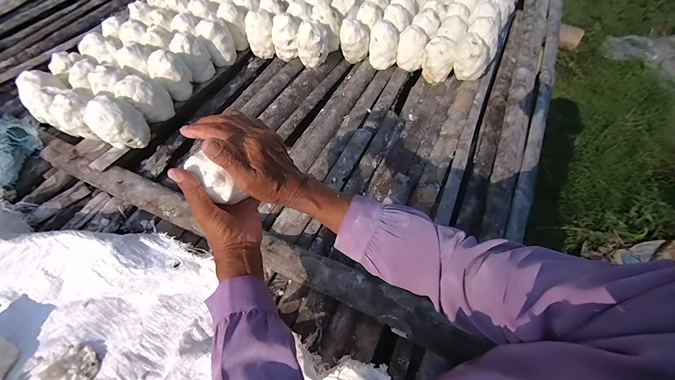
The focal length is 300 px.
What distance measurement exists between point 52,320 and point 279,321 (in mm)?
430

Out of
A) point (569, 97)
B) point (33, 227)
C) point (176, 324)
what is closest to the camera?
point (176, 324)

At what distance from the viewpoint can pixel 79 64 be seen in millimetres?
632

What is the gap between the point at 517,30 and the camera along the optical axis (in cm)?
88.9

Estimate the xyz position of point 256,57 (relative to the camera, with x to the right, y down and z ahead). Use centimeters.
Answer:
(-22.3, -36.4, 81.0)

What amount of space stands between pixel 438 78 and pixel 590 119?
1.195 m

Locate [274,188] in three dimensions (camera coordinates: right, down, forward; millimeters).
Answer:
(-74, -2, 347)

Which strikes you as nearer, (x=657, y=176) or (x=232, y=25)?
(x=232, y=25)

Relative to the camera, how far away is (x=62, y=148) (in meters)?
0.619

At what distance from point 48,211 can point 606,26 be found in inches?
98.53

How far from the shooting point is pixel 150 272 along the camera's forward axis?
1.585 ft

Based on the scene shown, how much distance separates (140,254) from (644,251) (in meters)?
1.620

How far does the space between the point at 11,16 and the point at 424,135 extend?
1206 mm

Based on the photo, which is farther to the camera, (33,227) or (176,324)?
(33,227)

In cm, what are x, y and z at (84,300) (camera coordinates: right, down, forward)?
(-42.1, 18.3, 49.2)

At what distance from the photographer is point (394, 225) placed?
1.183 ft

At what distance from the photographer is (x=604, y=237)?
3.755ft

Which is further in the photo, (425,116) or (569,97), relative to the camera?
(569,97)

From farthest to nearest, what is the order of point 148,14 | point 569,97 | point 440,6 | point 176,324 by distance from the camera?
point 569,97, point 440,6, point 148,14, point 176,324

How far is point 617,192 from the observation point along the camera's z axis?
4.141ft

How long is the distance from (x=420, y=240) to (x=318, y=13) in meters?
0.663

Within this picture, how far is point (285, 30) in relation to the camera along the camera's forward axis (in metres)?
0.737

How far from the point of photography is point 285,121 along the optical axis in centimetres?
71.3
